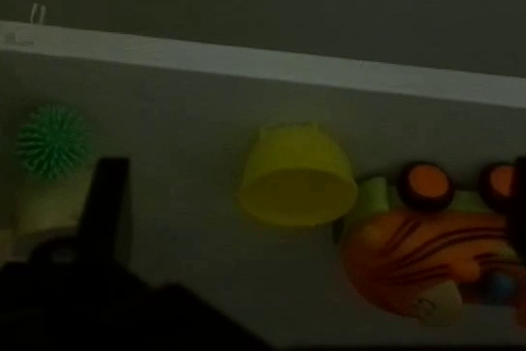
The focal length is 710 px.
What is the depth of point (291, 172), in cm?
34.2
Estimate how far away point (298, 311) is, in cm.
51.7
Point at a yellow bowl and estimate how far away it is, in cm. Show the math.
Position in the image: (300, 182)
Edges: (240, 178), (353, 173)
Size in pixels = √((353 − 240)² + (178 − 173)²) = 113 px
Physical size ≈ 5.5 cm
Depth = focal length × physical size / size in pixels = 710 × 5.5 / 113 = 34.6 cm
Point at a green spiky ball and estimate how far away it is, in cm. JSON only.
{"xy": [52, 139], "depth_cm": 34.9}
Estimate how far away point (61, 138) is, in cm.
35.2
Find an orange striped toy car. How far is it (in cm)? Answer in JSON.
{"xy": [398, 252], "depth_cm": 36.7}
